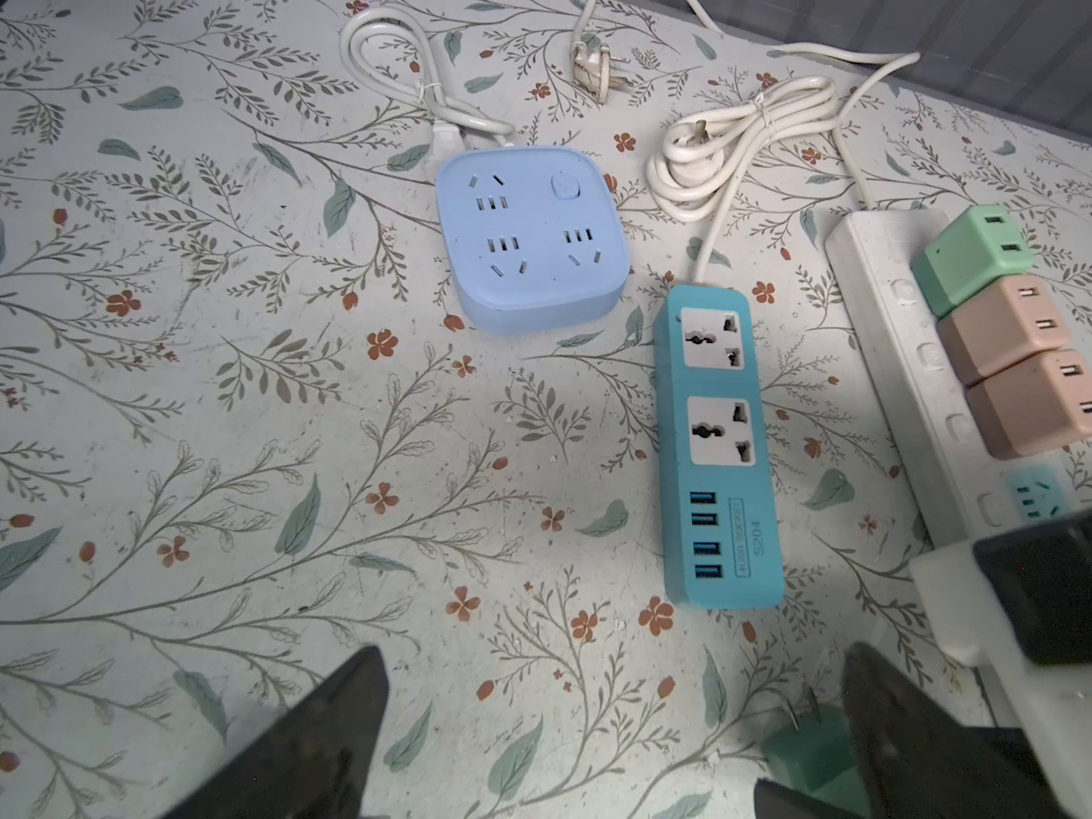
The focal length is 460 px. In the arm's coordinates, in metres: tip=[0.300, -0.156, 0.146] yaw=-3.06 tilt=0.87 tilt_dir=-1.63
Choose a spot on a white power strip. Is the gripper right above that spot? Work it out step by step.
White power strip: pixel (893, 340)
Where the gripper would land: (563, 640)
Error right in the image ≈ 0.189 m
Error up in the image ≈ 0.149 m
Image right, in the arm's axes = (cos(yaw), sin(yaw)) = (cos(-3.06), sin(-3.06)) = (-0.997, -0.082)
Image up, in the arm's axes = (-sin(yaw), cos(yaw)) = (0.082, -0.997)
Move = error right × image right + error up × image up = 0.189 × (-0.997, -0.082) + 0.149 × (0.082, -0.997) = (-0.176, -0.164) m
Goal = tip + move = (0.300, -0.156) + (-0.176, -0.164) = (0.124, -0.320) m
Length of the move = √((-0.176)² + (-0.164)²) = 0.241 m
Lined up (within 0.02 m)? 0.241 ≥ 0.02, so no
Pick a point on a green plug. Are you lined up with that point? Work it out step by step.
Green plug: pixel (808, 752)
Where the gripper would land: (563, 640)
Error right in the image ≈ 0.106 m
Error up in the image ≈ -0.043 m
Image right, in the arm's axes = (cos(yaw), sin(yaw)) = (cos(-3.06), sin(-3.06)) = (-0.997, -0.082)
Image up, in the arm's axes = (-sin(yaw), cos(yaw)) = (0.082, -0.997)
Move = error right × image right + error up × image up = 0.106 × (-0.997, -0.082) + (-0.043) × (0.082, -0.997) = (-0.109, 0.034) m
Goal = tip + move = (0.300, -0.156) + (-0.109, 0.034) = (0.191, -0.122) m
Length of the move = √((-0.109)² + 0.034²) = 0.114 m
Lined up (within 0.02 m)? 0.114 ≥ 0.02, so no
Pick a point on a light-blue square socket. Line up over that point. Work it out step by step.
Light-blue square socket: pixel (530, 241)
Where the gripper would land: (563, 640)
Error right in the image ≈ -0.026 m
Error up in the image ≈ 0.185 m
Image right, in the arm's axes = (cos(yaw), sin(yaw)) = (cos(-3.06), sin(-3.06)) = (-0.997, -0.082)
Image up, in the arm's axes = (-sin(yaw), cos(yaw)) = (0.082, -0.997)
Move = error right × image right + error up × image up = -0.026 × (-0.997, -0.082) + 0.185 × (0.082, -0.997) = (0.041, -0.182) m
Goal = tip + move = (0.300, -0.156) + (0.041, -0.182) = (0.341, -0.338) m
Length of the move = √(0.041² + (-0.182)²) = 0.187 m
Lined up already (within 0.02 m)? 0.187 ≥ 0.02, so no
